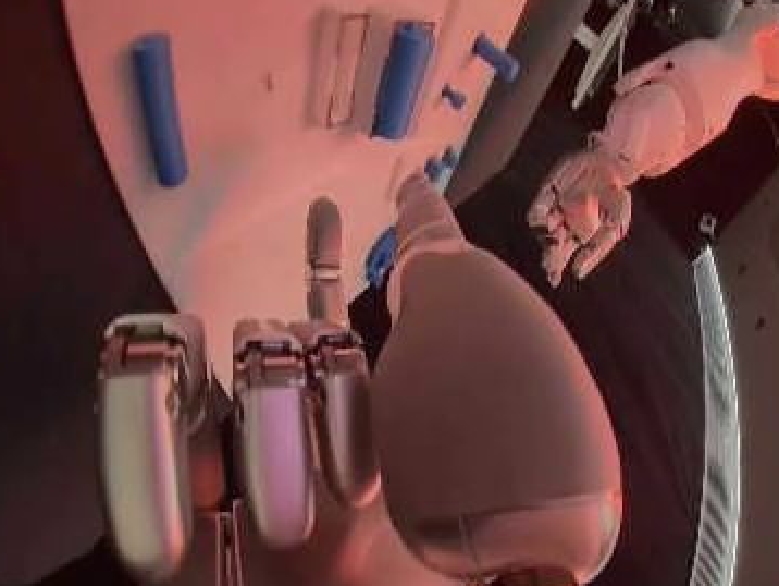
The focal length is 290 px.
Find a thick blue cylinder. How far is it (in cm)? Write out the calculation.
Location: (412, 42)
Endpoints: (385, 135), (418, 24)
Size in the image = √((418 - 385)² + (135 - 24)²) = 116 px
Actual size ≈ 6.0 cm
Depth = focal length × actual size / size in the image = 290 × 6.0 / 116 = 15.0 cm
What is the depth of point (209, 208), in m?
0.143
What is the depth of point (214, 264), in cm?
17.0
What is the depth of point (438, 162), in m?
0.305
